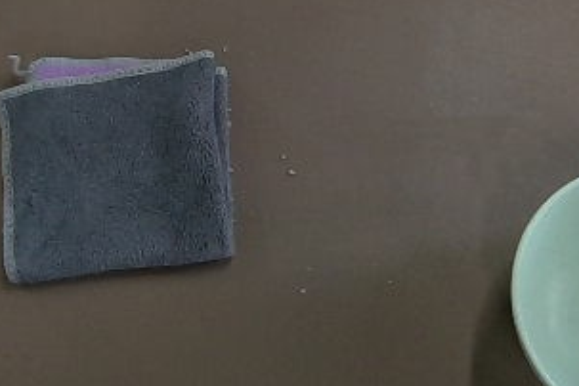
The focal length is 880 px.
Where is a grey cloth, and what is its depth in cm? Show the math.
Pixel: (115, 144)
Edges: (4, 175), (228, 148)
Size in the image = √((228 − 4)² + (175 − 148)²) = 226 px
True size ≈ 12.5 cm
Depth = focal length × true size ÷ size in the image = 880 × 12.5 ÷ 226 = 48.7 cm
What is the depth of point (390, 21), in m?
0.533
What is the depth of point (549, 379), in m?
0.396
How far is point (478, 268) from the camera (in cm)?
47.4
